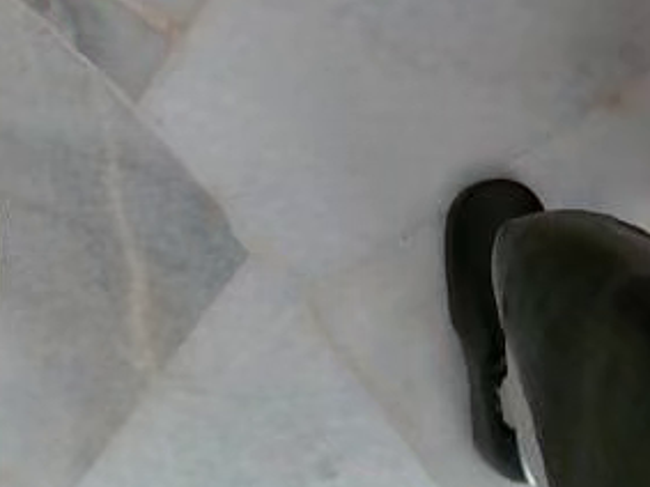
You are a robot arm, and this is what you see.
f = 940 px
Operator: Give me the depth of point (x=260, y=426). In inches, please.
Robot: about 25.6 in
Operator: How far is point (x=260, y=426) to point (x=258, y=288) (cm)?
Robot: about 9.4 cm
